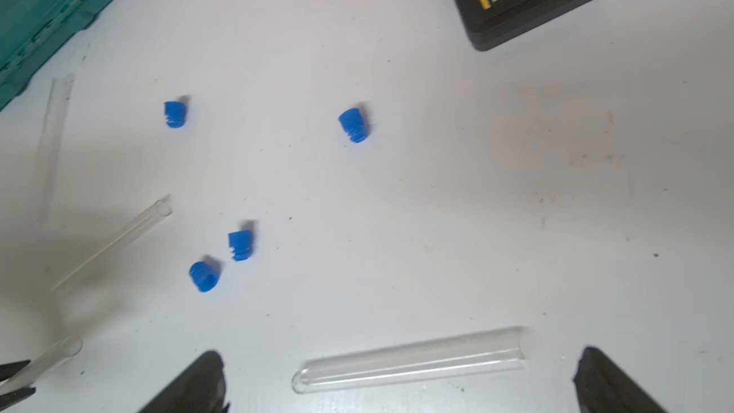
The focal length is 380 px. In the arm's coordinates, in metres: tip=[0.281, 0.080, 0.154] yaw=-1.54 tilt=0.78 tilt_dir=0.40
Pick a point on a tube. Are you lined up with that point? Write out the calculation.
Tube: pixel (481, 351)
Where the gripper would land if lowered straight down: (475, 309)
Error right in the picture ≈ 0.003 m
Error up in the picture ≈ -0.022 m
Picture right, in the arm's axes = (cos(yaw), sin(yaw)) = (cos(-1.54), sin(-1.54)) = (0.031, -1.000)
Picture up, in the arm's axes = (-sin(yaw), cos(yaw)) = (1.000, 0.031)
Move = error right × picture right + error up × picture up = 0.003 × (0.031, -1.000) + (-0.022) × (1.000, 0.031) = (-0.022, -0.004) m
Target = tip + move = (0.281, 0.080) + (-0.022, -0.004) = (0.259, 0.076) m
Distance to move = √((-0.022)² + (-0.004)²) = 0.022 m
Lined up (within 0.02 m)? 0.022 ≥ 0.02, so no
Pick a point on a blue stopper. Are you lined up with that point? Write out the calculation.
Blue stopper: pixel (350, 119)
Where the gripper would land if lowered straight down: (475, 309)
Error right in the picture ≈ -0.081 m
Error up in the picture ≈ 0.120 m
Picture right, in the arm's axes = (cos(yaw), sin(yaw)) = (cos(-1.54), sin(-1.54)) = (0.031, -1.000)
Picture up, in the arm's axes = (-sin(yaw), cos(yaw)) = (1.000, 0.031)
Move = error right × picture right + error up × picture up = -0.081 × (0.031, -1.000) + 0.120 × (1.000, 0.031) = (0.117, 0.085) m
Target = tip + move = (0.281, 0.080) + (0.117, 0.085) = (0.398, 0.165) m
Distance to move = √(0.117² + 0.085²) = 0.145 m
Lined up (within 0.02 m)? 0.145 ≥ 0.02, so no
